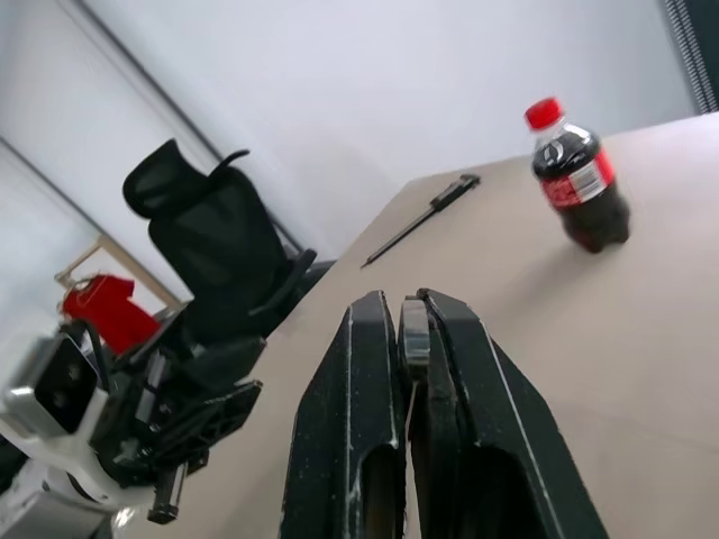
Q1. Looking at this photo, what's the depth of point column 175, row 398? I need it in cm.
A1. about 22.8 cm

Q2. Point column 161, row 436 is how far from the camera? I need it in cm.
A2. about 22.2 cm

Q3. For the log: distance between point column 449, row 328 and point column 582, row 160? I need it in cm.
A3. about 33.1 cm

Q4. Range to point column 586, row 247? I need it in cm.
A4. about 39.7 cm

